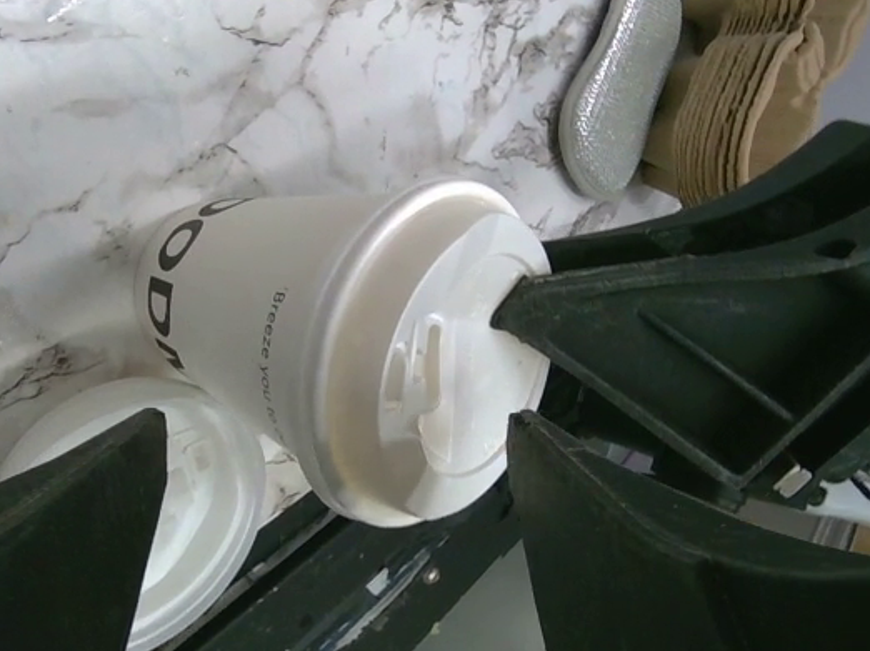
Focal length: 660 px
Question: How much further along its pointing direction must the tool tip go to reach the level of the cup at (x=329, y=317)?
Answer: 1.6 centimeters.

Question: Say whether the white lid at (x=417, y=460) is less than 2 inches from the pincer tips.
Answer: Yes.

